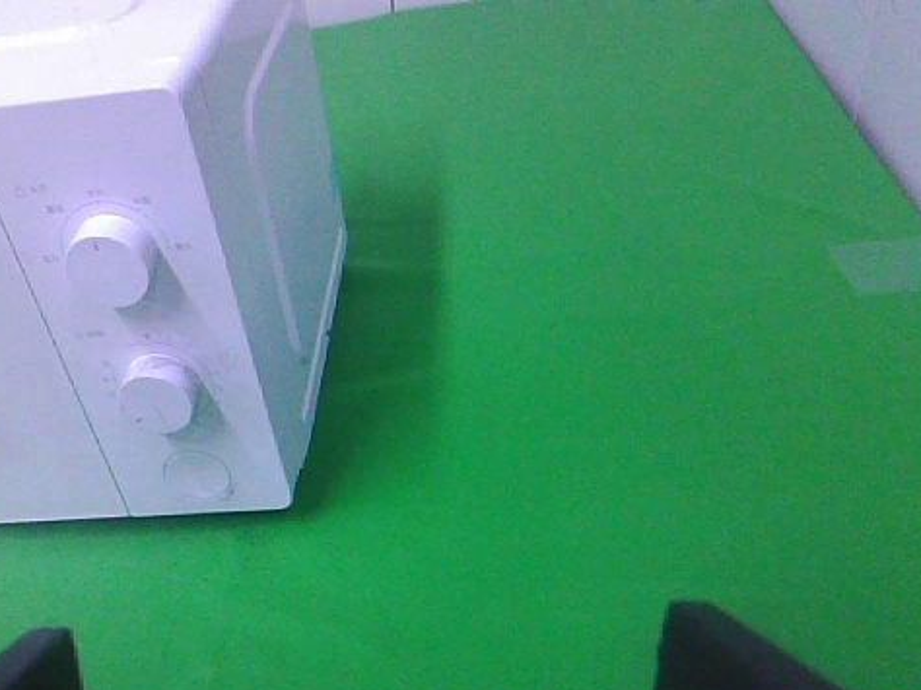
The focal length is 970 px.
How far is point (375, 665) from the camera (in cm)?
45.5
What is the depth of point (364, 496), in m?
0.543
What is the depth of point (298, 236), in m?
0.564
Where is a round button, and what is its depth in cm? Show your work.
Pixel: (111, 251)
Edges: (96, 302), (123, 217)
Span in the image = sqrt((123 - 96)^2 + (302 - 217)^2) = 89 px
Real span: about 3.9 cm
Depth = focal length * real span / span in the image = 970 * 3.9 / 89 = 42.5 cm
